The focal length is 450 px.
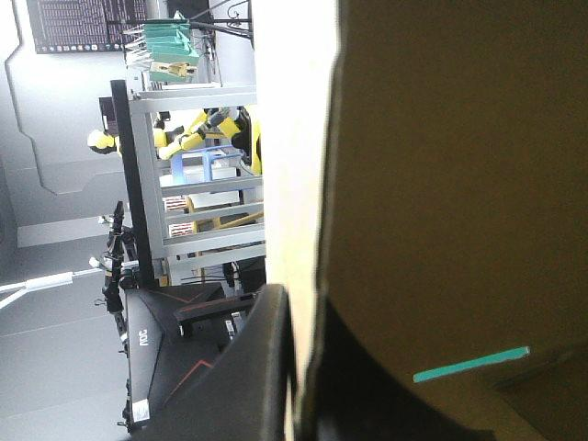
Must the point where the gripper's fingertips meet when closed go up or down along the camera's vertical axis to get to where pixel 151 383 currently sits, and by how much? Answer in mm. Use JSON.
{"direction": "down", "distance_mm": 1058}

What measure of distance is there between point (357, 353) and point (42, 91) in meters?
4.689

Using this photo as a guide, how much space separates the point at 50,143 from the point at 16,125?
0.991 ft

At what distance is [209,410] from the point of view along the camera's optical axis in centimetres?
6.5

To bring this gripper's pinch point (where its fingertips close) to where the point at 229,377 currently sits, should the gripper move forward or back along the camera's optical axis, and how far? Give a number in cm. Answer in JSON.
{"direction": "back", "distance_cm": 4.5}

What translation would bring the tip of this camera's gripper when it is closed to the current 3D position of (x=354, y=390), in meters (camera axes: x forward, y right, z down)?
(-0.049, 0.008, -0.002)

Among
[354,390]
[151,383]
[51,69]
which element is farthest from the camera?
[51,69]

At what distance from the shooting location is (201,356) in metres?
2.992

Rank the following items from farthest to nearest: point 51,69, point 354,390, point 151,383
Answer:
1. point 51,69
2. point 151,383
3. point 354,390

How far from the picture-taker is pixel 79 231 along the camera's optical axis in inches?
183.20

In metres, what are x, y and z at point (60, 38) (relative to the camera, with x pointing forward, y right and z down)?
(3.993, -1.999, -1.392)

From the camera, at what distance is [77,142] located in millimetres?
4331

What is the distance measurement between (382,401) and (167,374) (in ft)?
9.837

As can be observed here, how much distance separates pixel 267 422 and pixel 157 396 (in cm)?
282.4

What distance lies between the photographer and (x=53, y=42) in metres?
3.989

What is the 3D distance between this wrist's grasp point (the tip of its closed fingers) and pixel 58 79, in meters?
4.625

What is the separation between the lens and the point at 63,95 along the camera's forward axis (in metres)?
4.158

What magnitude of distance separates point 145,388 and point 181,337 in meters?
0.610

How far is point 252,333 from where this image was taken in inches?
3.53

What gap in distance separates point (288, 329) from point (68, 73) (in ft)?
15.165

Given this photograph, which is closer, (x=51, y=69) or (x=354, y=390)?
(x=354, y=390)

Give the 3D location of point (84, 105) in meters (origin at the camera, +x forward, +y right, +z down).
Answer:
(4.244, -1.900, -0.861)

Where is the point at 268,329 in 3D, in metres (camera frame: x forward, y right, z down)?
(0.091, -0.004, 0.026)

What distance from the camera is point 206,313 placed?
11.648ft

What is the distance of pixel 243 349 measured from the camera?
8.4 centimetres

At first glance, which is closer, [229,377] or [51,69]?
[229,377]

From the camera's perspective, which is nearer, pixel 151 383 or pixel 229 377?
pixel 229 377
